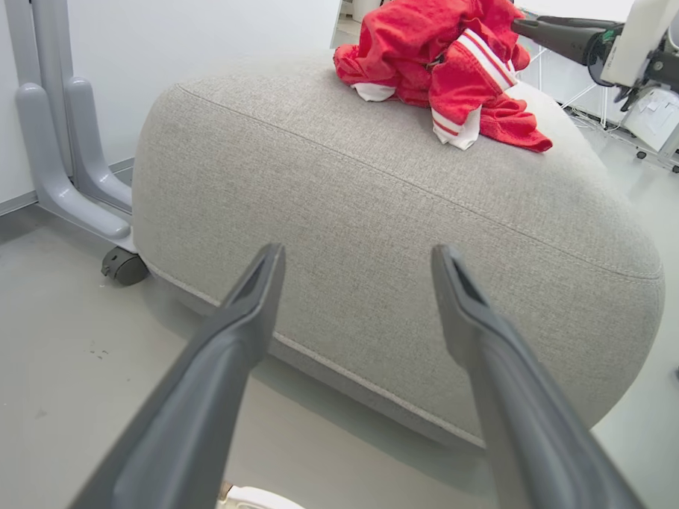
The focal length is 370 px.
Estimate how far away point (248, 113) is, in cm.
33.6
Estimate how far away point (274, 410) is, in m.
0.430
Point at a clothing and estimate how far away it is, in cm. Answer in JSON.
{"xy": [438, 55], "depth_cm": 33.4}
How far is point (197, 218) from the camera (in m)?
0.357
